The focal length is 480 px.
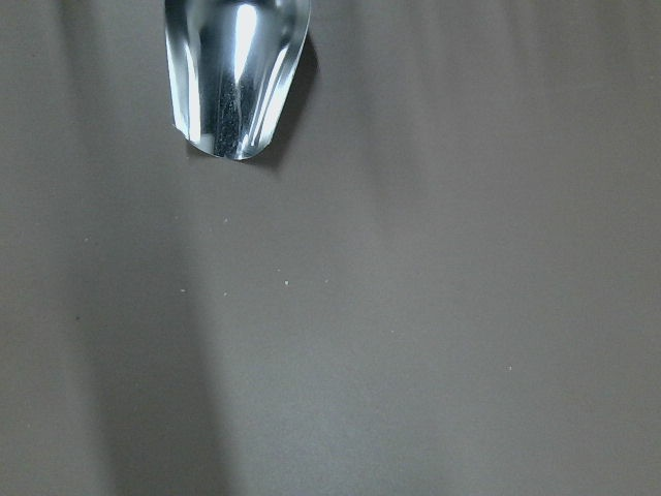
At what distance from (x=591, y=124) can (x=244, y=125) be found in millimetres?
270

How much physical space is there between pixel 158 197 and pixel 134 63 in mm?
100

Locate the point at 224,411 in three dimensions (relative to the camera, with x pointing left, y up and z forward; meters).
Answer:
(0.081, -0.124, 0.359)

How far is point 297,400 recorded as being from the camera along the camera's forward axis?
1.191ft

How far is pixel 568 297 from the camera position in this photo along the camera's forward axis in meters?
0.378

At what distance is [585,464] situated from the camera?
14.98 inches

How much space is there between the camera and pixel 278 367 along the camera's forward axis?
1.186 ft

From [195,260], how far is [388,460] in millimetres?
213

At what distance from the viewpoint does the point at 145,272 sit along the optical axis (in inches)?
13.92

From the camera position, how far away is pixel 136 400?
0.354m

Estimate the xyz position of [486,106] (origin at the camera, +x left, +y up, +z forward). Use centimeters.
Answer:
(-12.0, 10.8, 37.0)

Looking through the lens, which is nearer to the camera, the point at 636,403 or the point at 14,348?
the point at 14,348

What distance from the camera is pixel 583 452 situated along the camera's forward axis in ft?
1.248

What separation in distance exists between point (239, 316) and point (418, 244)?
0.147 m

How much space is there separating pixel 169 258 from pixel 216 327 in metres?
0.061

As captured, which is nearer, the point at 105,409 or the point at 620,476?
the point at 105,409

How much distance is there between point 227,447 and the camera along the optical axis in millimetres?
360

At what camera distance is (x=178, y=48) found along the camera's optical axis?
12.90 inches

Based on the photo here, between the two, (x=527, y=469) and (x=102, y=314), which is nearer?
(x=102, y=314)

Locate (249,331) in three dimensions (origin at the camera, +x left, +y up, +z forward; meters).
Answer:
(0.062, -0.064, 0.360)

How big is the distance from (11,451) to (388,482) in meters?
0.281
